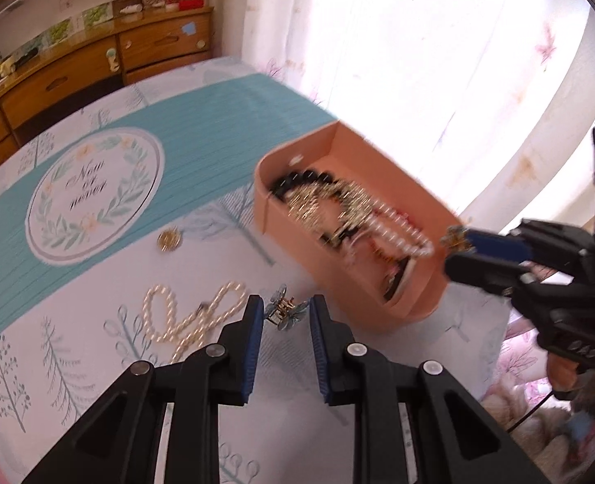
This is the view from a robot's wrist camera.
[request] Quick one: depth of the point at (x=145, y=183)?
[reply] Approximately 22.3 centimeters
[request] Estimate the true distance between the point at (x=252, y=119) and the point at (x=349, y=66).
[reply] Approximately 20.5 centimeters
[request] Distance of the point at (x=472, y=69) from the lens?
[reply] Approximately 21.5 centimeters
